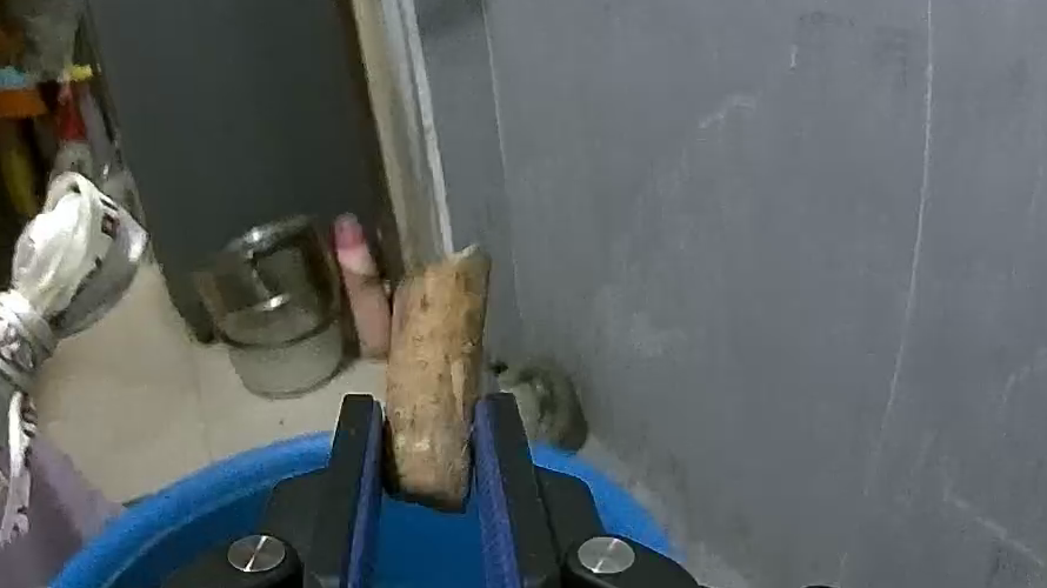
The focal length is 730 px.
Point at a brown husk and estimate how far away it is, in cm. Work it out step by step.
Pixel: (442, 373)
Edges: (384, 373), (481, 378)
Size in the image = sqrt((481 - 384)**2 + (378 - 373)**2) = 97 px
Real size ~ 1.7 cm
Depth = focal length * real size / size in the image = 730 * 1.7 / 97 = 12.8 cm
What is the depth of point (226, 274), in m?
1.05
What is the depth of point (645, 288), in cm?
70.3
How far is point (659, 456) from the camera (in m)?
0.76
